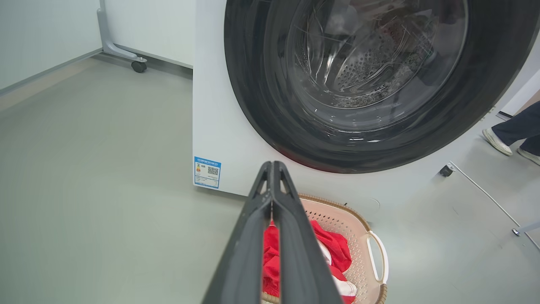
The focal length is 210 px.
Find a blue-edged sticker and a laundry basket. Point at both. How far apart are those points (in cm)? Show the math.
Blue-edged sticker: pixel (207, 167), depth ≈ 56.5 cm
Laundry basket: pixel (338, 218), depth ≈ 52.6 cm
Difference across the image ≈ 37.2 cm
Depth difference = 56.5 − 52.6 = 3.9 cm
Straight-line distance = √(difference across the image² + depth difference²) = √(37.2² + 3.9²) = 37.4 cm
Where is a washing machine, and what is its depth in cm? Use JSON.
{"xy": [349, 88], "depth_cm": 41.8}
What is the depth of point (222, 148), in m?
0.511
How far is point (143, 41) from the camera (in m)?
1.046
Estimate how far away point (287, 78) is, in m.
0.382
